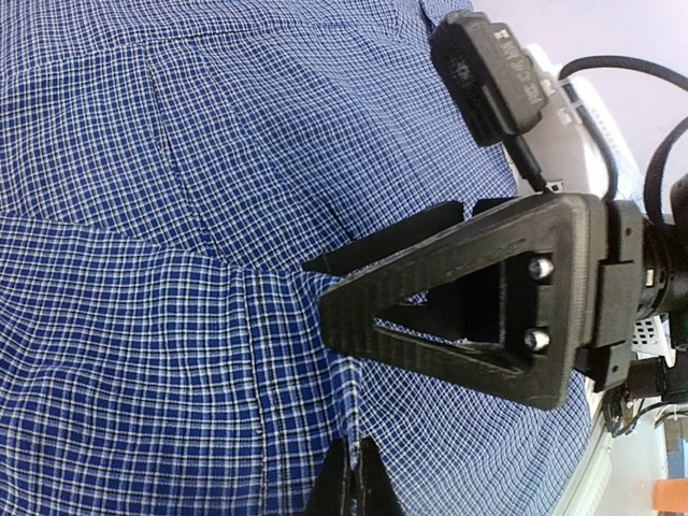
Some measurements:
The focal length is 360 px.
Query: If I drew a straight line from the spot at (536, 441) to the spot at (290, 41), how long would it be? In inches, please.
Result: They're about 16.5 inches apart.
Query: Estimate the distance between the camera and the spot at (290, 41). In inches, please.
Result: Maybe 10.1 inches.
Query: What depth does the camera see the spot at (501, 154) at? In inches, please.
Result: It's 14.7 inches away.
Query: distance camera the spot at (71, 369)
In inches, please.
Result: Looks like 5.0 inches.
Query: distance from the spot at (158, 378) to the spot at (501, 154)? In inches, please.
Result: Around 15.3 inches, point to point.
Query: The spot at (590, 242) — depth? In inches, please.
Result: Depth: 3.5 inches.
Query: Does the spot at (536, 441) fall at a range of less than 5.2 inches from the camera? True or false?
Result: false
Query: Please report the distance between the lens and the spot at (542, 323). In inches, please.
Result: Roughly 3.8 inches.
